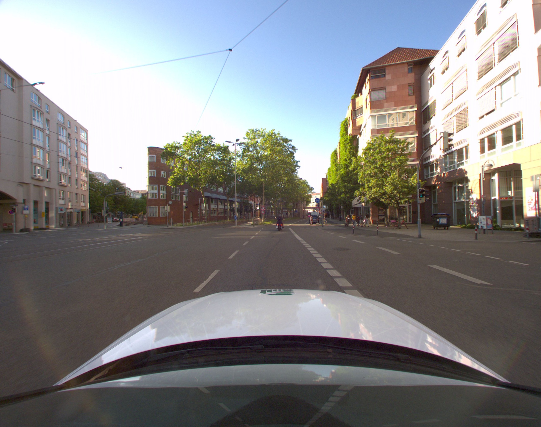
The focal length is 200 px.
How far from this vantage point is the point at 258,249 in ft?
28.5

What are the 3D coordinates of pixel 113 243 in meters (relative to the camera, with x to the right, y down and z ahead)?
(-9.38, 1.79, 11.81)

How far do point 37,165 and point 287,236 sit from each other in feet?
129

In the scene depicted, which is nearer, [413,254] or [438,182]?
[413,254]

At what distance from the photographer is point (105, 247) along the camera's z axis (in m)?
10.1

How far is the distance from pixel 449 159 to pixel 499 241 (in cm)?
1597

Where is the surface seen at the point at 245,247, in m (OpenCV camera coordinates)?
(-1.29, 1.57, 9.13)

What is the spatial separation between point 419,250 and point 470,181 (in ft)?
56.9

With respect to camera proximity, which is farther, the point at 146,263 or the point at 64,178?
the point at 64,178

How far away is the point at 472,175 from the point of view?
18.6 metres

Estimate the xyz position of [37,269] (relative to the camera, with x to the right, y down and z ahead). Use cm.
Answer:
(-687, 163, 587)

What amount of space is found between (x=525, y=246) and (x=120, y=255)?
16330mm

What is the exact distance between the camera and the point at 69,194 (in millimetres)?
37595

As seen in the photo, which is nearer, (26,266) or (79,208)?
(26,266)

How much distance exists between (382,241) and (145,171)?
168 ft

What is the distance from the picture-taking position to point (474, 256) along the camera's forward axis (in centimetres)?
667

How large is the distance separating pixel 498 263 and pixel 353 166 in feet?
70.5

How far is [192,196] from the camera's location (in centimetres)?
5839

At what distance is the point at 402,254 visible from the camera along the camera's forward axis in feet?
23.5

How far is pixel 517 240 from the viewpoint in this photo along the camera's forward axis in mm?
10290

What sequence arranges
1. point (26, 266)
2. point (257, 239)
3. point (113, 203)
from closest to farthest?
1. point (26, 266)
2. point (257, 239)
3. point (113, 203)

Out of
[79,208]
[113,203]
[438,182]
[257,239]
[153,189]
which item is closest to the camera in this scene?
[257,239]

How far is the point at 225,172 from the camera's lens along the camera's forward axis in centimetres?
3771
